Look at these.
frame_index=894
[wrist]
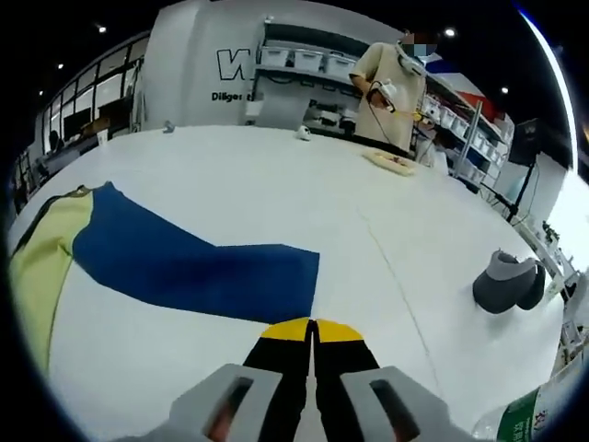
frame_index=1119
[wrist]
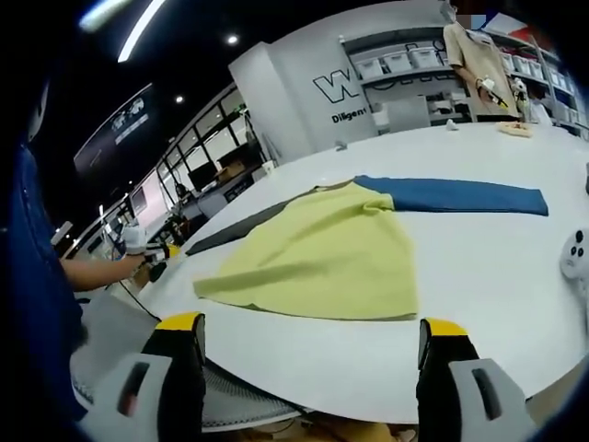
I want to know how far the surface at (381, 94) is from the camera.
approximately 1982 millimetres
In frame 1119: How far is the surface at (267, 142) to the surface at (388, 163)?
approximately 2447 millimetres
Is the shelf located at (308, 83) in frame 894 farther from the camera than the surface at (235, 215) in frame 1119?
yes
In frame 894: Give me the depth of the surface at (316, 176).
approximately 401 millimetres
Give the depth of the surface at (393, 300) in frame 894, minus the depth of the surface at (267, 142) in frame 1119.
-2404 millimetres
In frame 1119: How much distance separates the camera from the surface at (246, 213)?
approximately 679 millimetres
